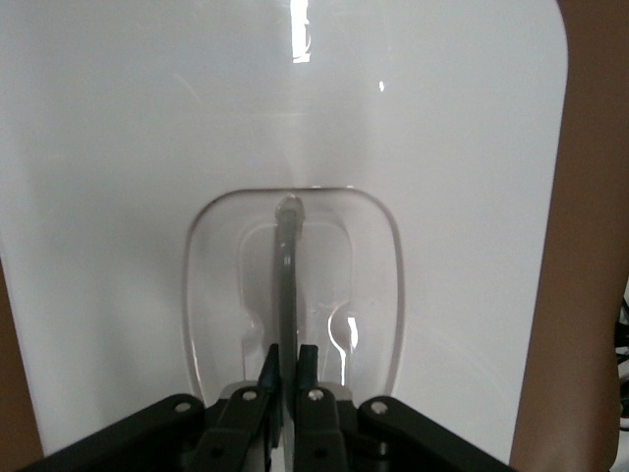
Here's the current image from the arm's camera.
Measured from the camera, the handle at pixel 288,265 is 15 centimetres away.
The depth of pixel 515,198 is 23 centimetres.
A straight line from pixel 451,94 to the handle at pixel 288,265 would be 13 centimetres long.
